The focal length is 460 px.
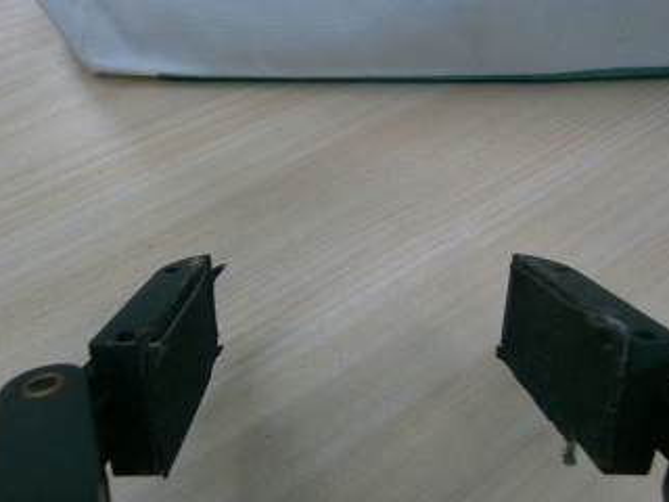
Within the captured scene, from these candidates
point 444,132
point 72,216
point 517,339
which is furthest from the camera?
point 444,132

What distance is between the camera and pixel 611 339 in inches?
2.69

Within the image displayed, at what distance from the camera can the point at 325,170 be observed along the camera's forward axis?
0.15 m

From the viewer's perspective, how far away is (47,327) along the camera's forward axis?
121mm

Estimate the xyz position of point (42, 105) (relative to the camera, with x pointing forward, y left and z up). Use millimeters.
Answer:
(156, 102, 51)

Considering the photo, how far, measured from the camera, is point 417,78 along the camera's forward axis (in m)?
0.17

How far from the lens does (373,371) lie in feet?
0.40

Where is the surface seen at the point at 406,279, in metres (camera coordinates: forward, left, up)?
(0.133, -0.021, -0.008)

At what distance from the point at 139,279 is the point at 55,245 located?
1.13 inches

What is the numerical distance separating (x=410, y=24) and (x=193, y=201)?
103 millimetres

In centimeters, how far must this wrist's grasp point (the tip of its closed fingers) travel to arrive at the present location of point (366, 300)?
1.7

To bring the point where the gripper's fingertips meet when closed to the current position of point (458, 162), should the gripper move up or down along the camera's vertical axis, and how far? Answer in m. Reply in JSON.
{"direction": "up", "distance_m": 0.037}

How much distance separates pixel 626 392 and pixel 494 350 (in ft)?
0.19

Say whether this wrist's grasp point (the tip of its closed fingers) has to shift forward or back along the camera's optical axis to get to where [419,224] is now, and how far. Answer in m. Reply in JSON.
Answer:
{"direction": "forward", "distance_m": 0.027}

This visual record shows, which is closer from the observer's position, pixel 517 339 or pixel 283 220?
pixel 517 339

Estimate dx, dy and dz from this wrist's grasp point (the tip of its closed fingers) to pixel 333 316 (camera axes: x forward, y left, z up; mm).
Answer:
(13, 7, -11)

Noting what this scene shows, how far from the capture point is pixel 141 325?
0.07m

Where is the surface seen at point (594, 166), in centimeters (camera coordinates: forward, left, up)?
(15.4, -8.8, 2.9)

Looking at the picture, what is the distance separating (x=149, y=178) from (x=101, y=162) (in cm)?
1.8

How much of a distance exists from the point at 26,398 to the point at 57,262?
0.268 ft

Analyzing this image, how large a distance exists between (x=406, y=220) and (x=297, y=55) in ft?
0.25

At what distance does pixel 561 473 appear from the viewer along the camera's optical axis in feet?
0.36

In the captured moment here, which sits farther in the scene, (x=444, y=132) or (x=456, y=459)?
(x=444, y=132)

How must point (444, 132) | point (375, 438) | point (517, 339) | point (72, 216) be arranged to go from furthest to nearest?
point (444, 132) > point (72, 216) > point (375, 438) > point (517, 339)

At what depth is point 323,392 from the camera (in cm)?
11.7

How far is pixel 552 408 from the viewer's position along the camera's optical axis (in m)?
0.08

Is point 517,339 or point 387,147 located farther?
point 387,147
